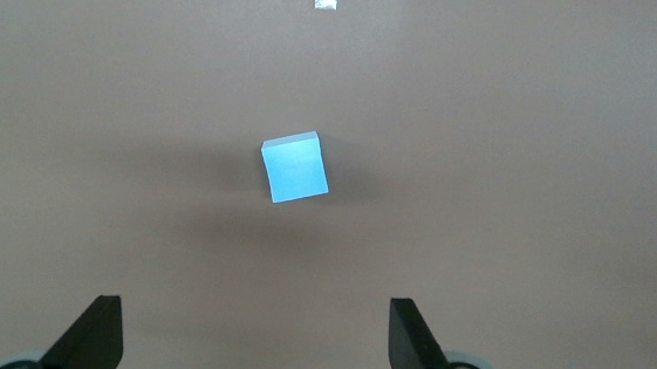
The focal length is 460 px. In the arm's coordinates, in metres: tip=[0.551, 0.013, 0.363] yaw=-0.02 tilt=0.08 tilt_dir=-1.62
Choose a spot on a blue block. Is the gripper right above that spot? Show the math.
Blue block: at (294, 162)
Where the gripper would land: (277, 134)
Error right in the image ≈ 0.018 m
Error up in the image ≈ -0.022 m
Image right, in the arm's axes = (cos(yaw), sin(yaw)) = (cos(-0.02), sin(-0.02)) = (1.000, -0.020)
Image up, in the arm's axes = (-sin(yaw), cos(yaw)) = (0.020, 1.000)
Move = error right × image right + error up × image up = 0.018 × (1.000, -0.020) + (-0.022) × (0.020, 1.000) = (0.018, -0.022) m
Goal = tip + move = (0.551, 0.013) + (0.018, -0.022) = (0.569, -0.009) m
Distance to move = √(0.018² + (-0.022)²) = 0.028 m
Lined up (within 0.02 m)? 0.028 ≥ 0.02, so no
